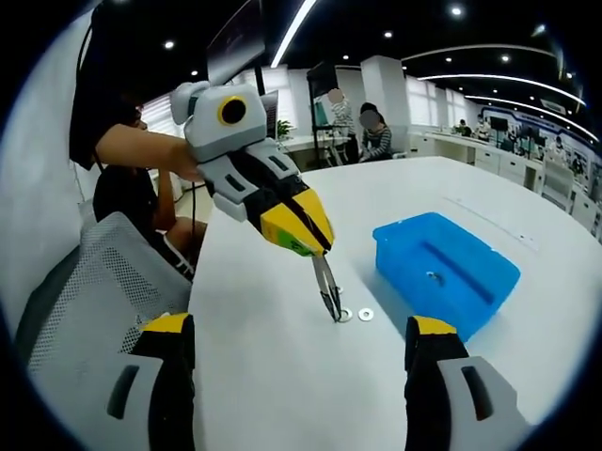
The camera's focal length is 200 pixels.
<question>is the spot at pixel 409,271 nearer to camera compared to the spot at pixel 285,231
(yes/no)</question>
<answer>no</answer>
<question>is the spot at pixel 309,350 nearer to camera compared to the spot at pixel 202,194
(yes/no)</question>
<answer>yes</answer>
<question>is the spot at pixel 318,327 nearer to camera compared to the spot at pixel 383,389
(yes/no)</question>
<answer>no</answer>
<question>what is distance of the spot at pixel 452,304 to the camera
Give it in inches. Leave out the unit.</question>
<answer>4.7</answer>
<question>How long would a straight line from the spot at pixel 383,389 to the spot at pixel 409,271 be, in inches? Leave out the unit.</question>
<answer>4.5</answer>
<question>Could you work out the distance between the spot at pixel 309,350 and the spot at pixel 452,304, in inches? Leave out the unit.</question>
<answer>5.2</answer>
